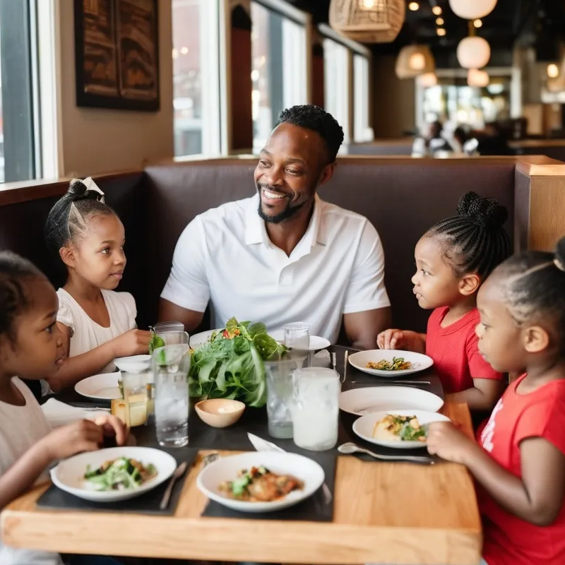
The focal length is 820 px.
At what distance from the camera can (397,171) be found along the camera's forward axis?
3238mm

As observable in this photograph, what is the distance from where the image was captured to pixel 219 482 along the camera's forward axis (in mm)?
1270

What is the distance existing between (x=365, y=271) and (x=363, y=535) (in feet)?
5.08

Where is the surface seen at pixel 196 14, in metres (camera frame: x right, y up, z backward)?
(-0.64, 2.01, -6.16)

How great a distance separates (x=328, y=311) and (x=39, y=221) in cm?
94

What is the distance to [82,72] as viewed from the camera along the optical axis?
12.2ft

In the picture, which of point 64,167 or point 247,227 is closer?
point 247,227

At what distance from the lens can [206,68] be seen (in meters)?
6.29

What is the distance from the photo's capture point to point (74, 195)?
2337 mm

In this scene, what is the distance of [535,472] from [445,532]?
0.30 metres

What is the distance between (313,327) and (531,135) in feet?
41.6

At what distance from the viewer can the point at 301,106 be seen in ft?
8.66

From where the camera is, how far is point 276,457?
1.34 m

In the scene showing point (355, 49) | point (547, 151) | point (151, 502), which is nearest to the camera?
point (151, 502)

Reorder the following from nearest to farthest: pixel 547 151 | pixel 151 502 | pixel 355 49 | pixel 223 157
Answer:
pixel 151 502 < pixel 223 157 < pixel 547 151 < pixel 355 49

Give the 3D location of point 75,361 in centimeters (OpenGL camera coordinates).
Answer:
(-51, -19, -200)

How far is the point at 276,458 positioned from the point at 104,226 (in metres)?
1.12

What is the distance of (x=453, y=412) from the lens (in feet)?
5.57

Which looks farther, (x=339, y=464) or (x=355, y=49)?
(x=355, y=49)

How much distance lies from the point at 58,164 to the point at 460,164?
5.70 ft

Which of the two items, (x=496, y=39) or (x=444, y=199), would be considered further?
(x=496, y=39)

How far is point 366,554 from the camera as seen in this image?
114cm

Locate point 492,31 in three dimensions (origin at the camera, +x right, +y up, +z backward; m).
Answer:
(3.69, 4.40, -14.45)
